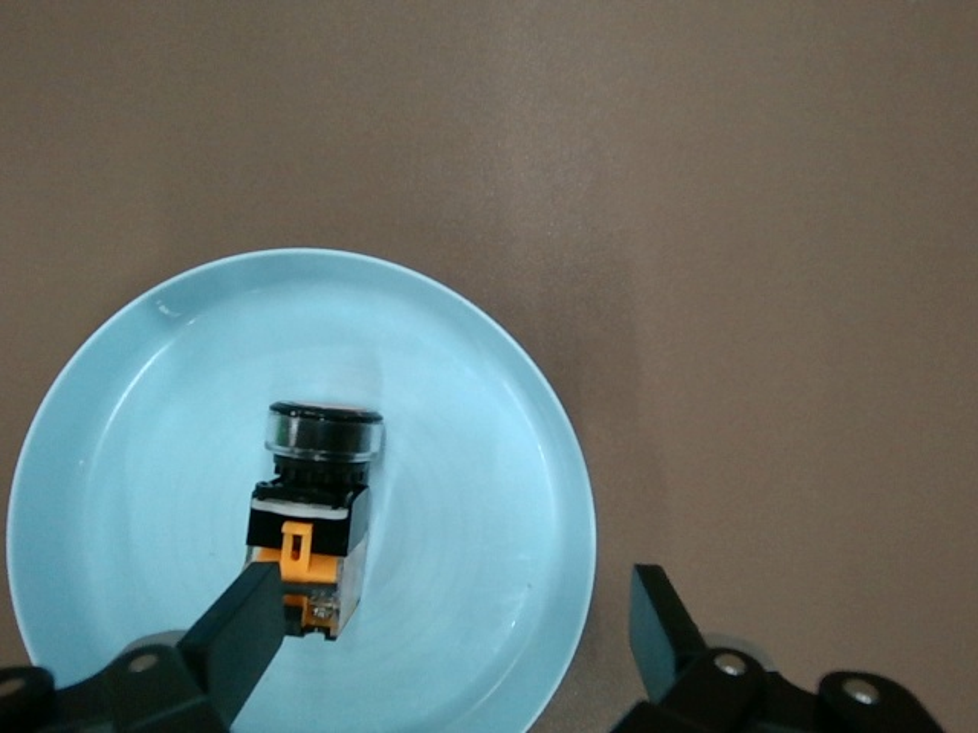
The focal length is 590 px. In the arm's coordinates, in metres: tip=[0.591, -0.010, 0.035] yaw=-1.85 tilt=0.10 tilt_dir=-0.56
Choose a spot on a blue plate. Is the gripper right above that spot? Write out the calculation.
Blue plate: at (144, 458)
Where the gripper would land: (460, 554)
Gap right in the image ≈ -0.108 m
Gap up in the image ≈ 0.035 m
Image right, in the arm's axes = (cos(yaw), sin(yaw)) = (cos(-1.85), sin(-1.85)) = (-0.276, -0.961)
Image up, in the arm's axes = (-sin(yaw), cos(yaw)) = (0.961, -0.276)
Move = gap right · image right + gap up · image up = -0.108 · (-0.276, -0.961) + 0.035 · (0.961, -0.276) = (0.063, 0.094) m
New position = tip + move = (0.591, -0.010) + (0.063, 0.094) = (0.654, 0.084) m
Distance to move = √(0.063² + 0.094²) = 0.113 m
Lined up (within 0.02 m)? 0.113 ≥ 0.02, so no
